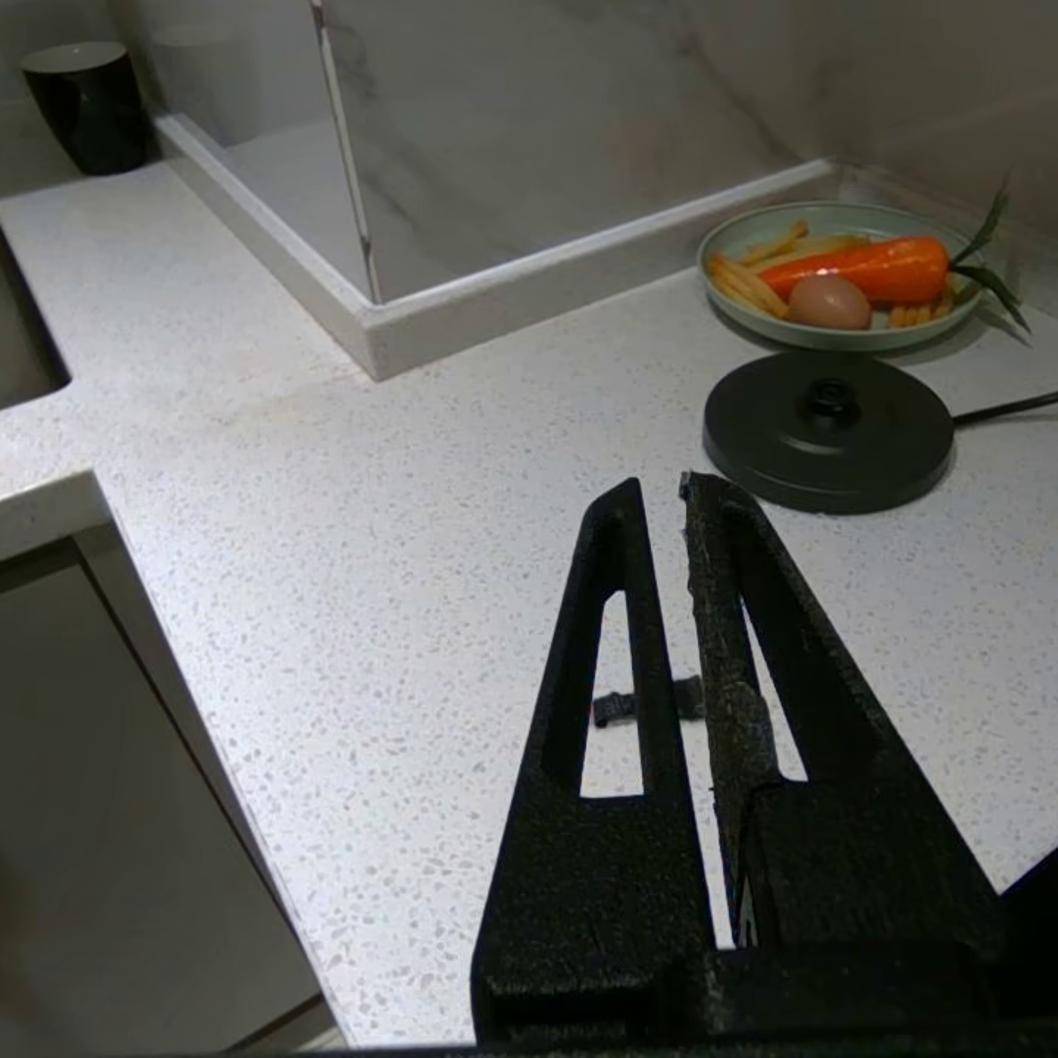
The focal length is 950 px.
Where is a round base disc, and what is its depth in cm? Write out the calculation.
Pixel: (826, 428)
Edge pixels: (703, 426), (953, 440)
Span in pixels = √((953 - 703)² + (440 - 426)²) = 250 px
Real span ≈ 14.0 cm
Distance = focal length · real span / span in pixels = 950 · 14.0 / 250 = 53.2 cm
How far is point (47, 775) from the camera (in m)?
0.692
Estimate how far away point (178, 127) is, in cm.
86.8
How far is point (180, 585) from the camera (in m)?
0.490
